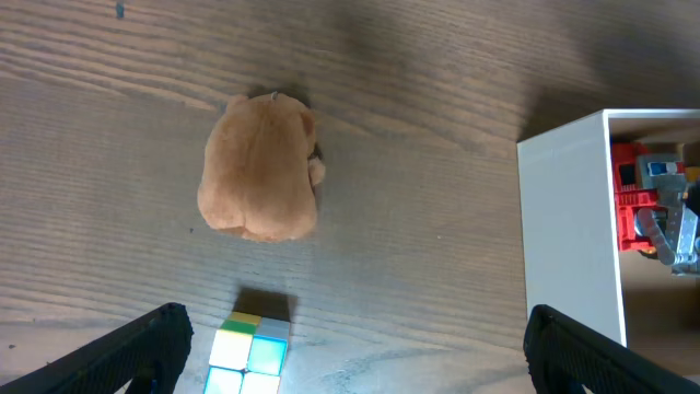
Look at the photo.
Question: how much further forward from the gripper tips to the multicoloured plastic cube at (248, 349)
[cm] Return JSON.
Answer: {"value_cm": 10.8}

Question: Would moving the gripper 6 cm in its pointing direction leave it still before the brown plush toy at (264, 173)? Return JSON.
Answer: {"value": true}

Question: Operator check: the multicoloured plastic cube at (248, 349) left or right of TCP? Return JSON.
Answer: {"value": "left"}

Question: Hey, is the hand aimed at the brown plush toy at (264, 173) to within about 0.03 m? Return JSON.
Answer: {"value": false}

